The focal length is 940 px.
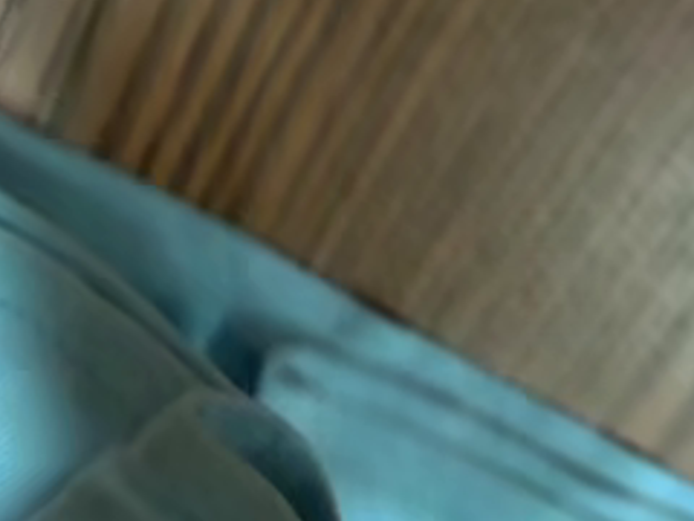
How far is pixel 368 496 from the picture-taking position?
5.29 inches

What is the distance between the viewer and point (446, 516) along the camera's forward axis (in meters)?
0.14

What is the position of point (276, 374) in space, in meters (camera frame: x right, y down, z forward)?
(-0.010, 0.016, 0.127)

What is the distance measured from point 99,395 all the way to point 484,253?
5.4cm

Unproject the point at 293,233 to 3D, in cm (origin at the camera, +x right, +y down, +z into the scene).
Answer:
(-0.7, -0.3, 12.6)

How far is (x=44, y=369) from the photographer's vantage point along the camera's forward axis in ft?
0.39

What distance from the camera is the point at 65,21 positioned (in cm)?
11.6

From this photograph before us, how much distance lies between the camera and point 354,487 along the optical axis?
0.13 metres

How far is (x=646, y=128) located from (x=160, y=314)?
67 millimetres

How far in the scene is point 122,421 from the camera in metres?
0.12

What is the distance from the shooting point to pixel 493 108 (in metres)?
0.12

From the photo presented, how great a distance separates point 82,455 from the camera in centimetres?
12.1

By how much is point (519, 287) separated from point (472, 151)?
21 mm

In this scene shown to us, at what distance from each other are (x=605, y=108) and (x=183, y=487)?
0.07 metres

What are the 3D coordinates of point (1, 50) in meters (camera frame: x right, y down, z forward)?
(-0.043, -0.026, 0.117)

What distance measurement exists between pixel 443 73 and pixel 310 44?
1.7 centimetres

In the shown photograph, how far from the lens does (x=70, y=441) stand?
0.395ft

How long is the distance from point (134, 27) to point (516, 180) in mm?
52
